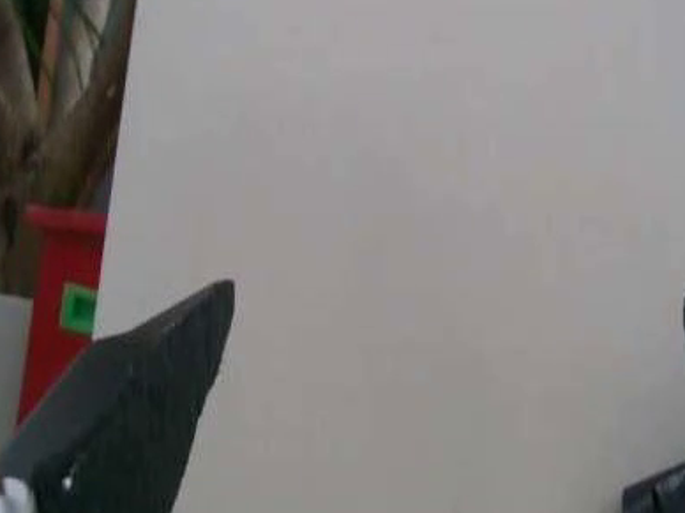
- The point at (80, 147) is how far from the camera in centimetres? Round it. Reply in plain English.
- Estimated at 94 centimetres.
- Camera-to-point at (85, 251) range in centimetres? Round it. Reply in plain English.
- Maybe 71 centimetres.
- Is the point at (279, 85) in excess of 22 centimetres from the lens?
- Yes
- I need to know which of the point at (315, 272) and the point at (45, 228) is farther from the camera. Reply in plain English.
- Probably the point at (45, 228).
